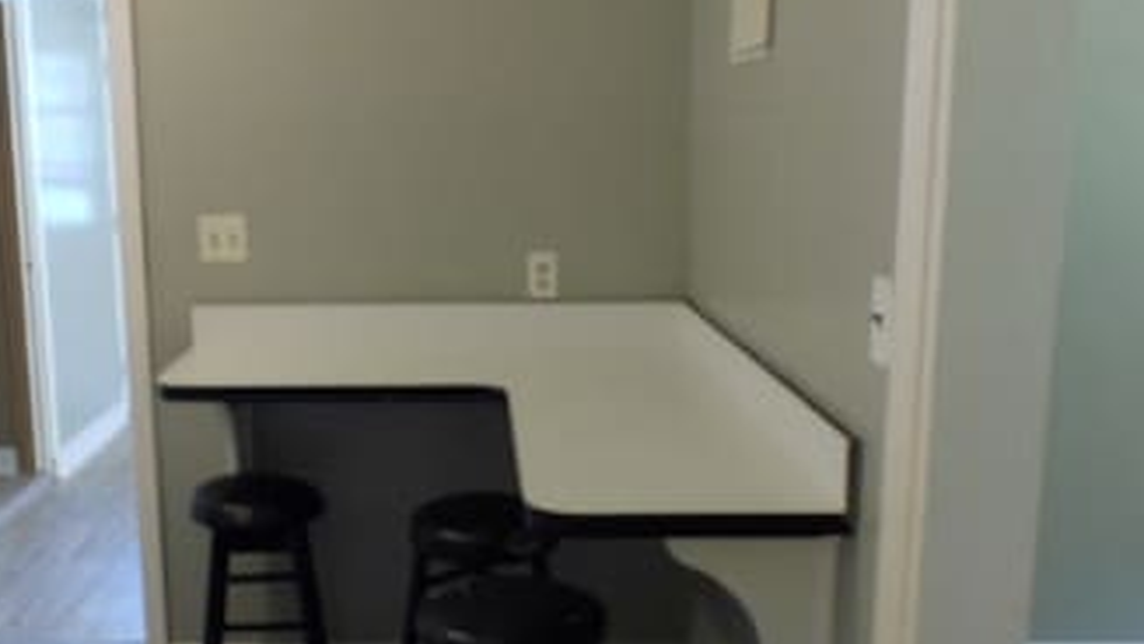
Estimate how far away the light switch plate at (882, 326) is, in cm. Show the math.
Opposite edges: (881, 274), (879, 367)
Physical span ≈ 11.8 cm
Span in the image = √((881 - 879)² + (367 - 274)²) = 93 px
Focal length ≈ 1190 px
Distance = focal length · physical span / span in the image = 1190 · 11.8 / 93 = 151.0 cm
